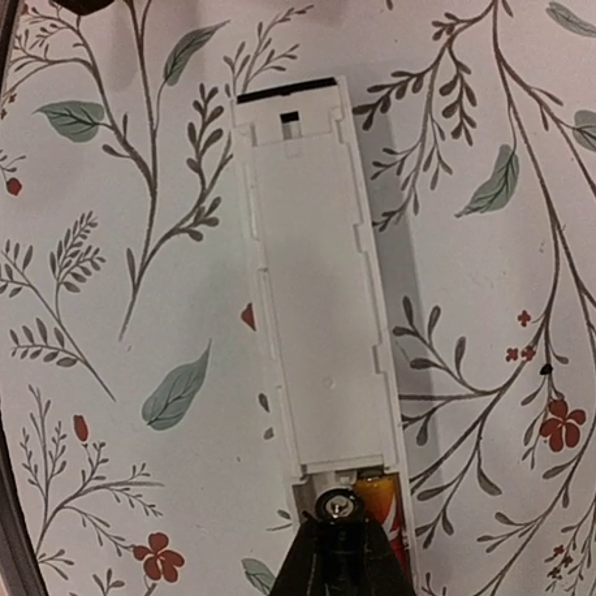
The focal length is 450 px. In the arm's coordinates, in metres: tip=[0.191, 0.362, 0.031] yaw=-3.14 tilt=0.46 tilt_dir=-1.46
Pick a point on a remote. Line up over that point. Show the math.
Remote: at (322, 286)
Spot straight below the gripper: (340, 536)
Offset right in the image ≈ -0.003 m
Offset up in the image ≈ 0.057 m
Image right, in the arm's axes = (cos(yaw), sin(yaw)) = (cos(-3.14), sin(-3.14)) = (-1.000, -0.002)
Image up, in the arm's axes = (-sin(yaw), cos(yaw)) = (0.002, -1.000)
Move = offset right × image right + offset up × image up = -0.003 × (-1.000, -0.002) + 0.057 × (0.002, -1.000) = (0.003, -0.057) m
Target = tip + move = (0.191, 0.362) + (0.003, -0.057) = (0.194, 0.305) m
Length of the move = √(0.003² + (-0.057)²) = 0.057 m
Lined up to begin with (within 0.02 m)? 0.057 ≥ 0.02, so no
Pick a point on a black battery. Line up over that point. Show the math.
Black battery: at (337, 504)
Spot straight below the gripper: (340, 536)
Offset right in the image ≈ 0.000 m
Offset up in the image ≈ 0.011 m
Image right, in the arm's axes = (cos(yaw), sin(yaw)) = (cos(-3.14), sin(-3.14)) = (-1.000, -0.002)
Image up, in the arm's axes = (-sin(yaw), cos(yaw)) = (0.002, -1.000)
Move = offset right × image right + offset up × image up = 0.000 × (-1.000, -0.002) + 0.011 × (0.002, -1.000) = (0.000, -0.011) m
Target = tip + move = (0.191, 0.362) + (0.000, -0.011) = (0.191, 0.351) m
Length of the move = √(0.000² + (-0.011)²) = 0.011 m
Lined up to begin with (within 0.02 m)? 0.011 < 0.02, so yes
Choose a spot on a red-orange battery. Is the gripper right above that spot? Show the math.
Red-orange battery: at (380, 504)
Spot straight below the gripper: (340, 536)
Offset right in the image ≈ 0.009 m
Offset up in the image ≈ 0.008 m
Image right, in the arm's axes = (cos(yaw), sin(yaw)) = (cos(-3.14), sin(-3.14)) = (-1.000, -0.002)
Image up, in the arm's axes = (-sin(yaw), cos(yaw)) = (0.002, -1.000)
Move = offset right × image right + offset up × image up = 0.009 × (-1.000, -0.002) + 0.008 × (0.002, -1.000) = (-0.009, -0.008) m
Target = tip + move = (0.191, 0.362) + (-0.009, -0.008) = (0.182, 0.354) m
Length of the move = √((-0.009)² + (-0.008)²) = 0.012 m
Lined up (within 0.02 m)? 0.012 < 0.02, so yes
